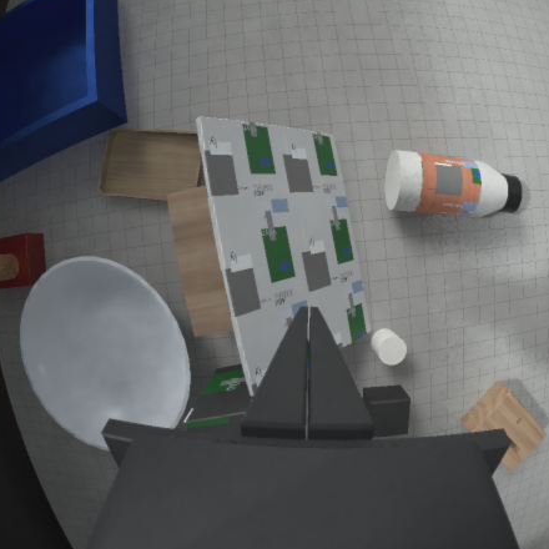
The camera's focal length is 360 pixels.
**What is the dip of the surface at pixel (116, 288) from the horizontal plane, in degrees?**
35

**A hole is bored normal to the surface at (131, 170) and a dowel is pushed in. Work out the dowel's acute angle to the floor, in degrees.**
90

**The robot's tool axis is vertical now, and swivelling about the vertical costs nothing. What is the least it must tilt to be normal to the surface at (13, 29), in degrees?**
90

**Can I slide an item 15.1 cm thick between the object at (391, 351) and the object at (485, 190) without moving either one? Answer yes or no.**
No

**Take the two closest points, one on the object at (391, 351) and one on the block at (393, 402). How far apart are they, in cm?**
2.7

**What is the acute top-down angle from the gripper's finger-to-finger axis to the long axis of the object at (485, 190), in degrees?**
1

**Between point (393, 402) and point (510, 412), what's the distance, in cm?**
11.3

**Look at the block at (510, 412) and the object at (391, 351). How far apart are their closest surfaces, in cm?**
9.6

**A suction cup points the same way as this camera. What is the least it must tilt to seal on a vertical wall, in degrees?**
85

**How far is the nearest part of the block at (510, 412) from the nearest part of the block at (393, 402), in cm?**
5.9

